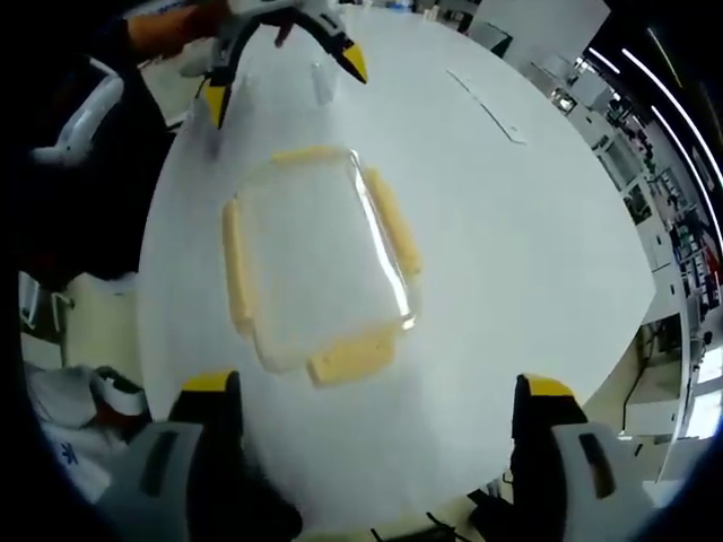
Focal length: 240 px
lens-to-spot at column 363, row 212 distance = 0.222 m
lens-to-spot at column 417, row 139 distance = 0.277 m
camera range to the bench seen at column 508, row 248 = 0.243 m
